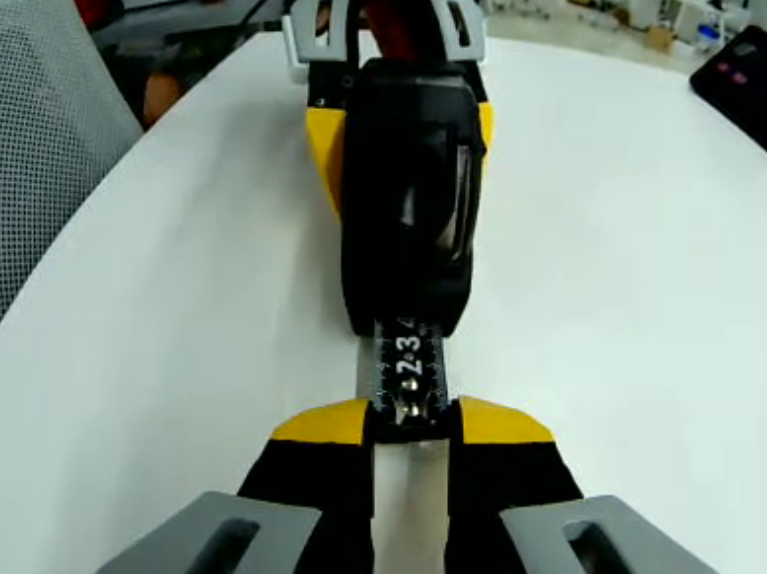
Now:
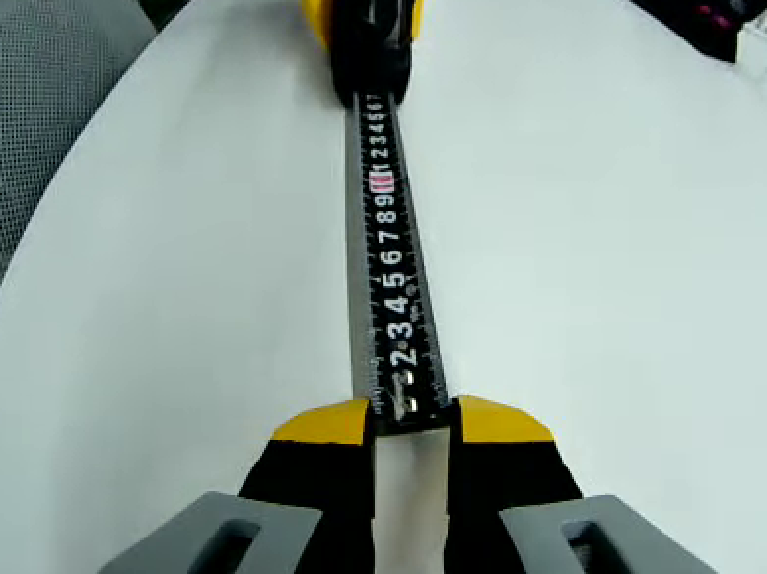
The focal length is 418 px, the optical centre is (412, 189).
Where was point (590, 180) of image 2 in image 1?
[700, 445]
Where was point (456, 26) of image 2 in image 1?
[524, 160]
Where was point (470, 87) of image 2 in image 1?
[547, 282]
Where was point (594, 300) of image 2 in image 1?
out of view
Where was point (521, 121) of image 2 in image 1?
[617, 345]
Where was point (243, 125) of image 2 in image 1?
[214, 334]
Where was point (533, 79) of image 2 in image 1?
[628, 259]
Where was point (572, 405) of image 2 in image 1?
out of view
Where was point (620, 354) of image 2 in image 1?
out of view
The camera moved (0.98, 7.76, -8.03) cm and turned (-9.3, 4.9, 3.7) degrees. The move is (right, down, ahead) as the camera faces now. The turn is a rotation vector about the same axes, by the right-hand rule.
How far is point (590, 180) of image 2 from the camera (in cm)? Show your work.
In image 1: (700, 445)
Lens distortion: too large to triangulate
Estimated depth: about 21.5 cm
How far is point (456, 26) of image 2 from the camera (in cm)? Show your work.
In image 1: (524, 160)
Lens distortion: too large to triangulate
Estimated depth: about 35.3 cm
